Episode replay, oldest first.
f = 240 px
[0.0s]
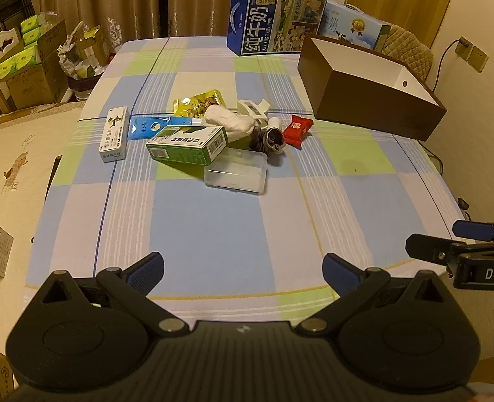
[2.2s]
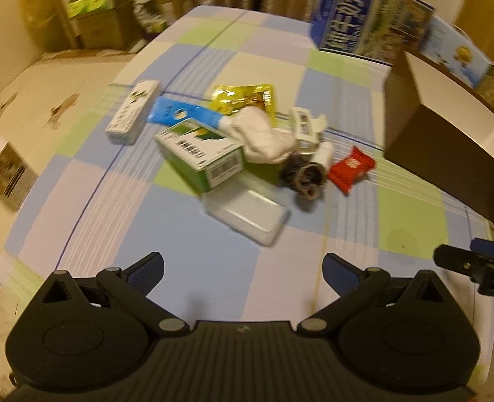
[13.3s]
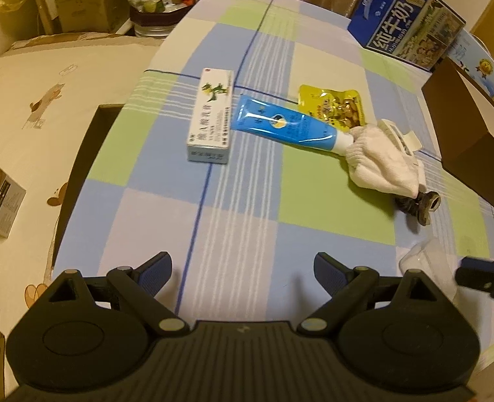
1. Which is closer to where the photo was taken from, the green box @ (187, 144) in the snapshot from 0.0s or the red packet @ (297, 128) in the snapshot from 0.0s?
the green box
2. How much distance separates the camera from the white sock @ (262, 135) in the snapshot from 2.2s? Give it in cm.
approx. 26.1 cm
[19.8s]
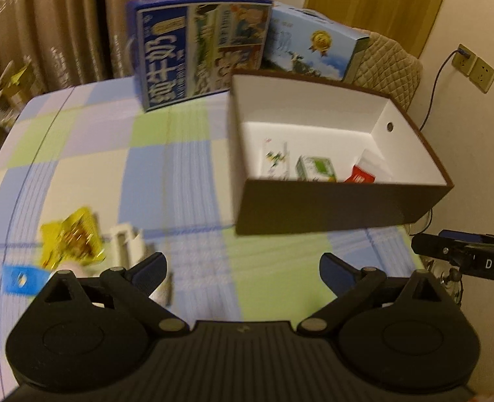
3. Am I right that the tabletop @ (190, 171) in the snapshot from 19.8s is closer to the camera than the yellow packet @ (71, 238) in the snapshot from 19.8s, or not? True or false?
false
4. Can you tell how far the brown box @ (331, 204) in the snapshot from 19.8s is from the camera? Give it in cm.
approx. 27.8 cm
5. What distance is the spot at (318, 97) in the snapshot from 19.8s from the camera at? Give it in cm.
approx. 42.1 cm
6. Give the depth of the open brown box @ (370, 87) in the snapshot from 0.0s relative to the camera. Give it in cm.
approx. 40.4 cm
